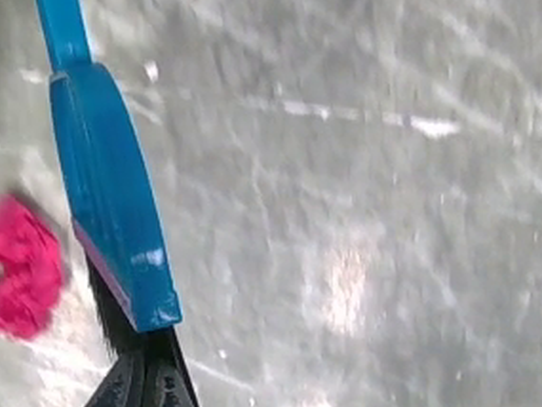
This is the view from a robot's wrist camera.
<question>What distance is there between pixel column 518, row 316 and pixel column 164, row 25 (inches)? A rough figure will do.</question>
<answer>9</answer>
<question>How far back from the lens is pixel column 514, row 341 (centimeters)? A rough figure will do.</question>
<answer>39</answer>
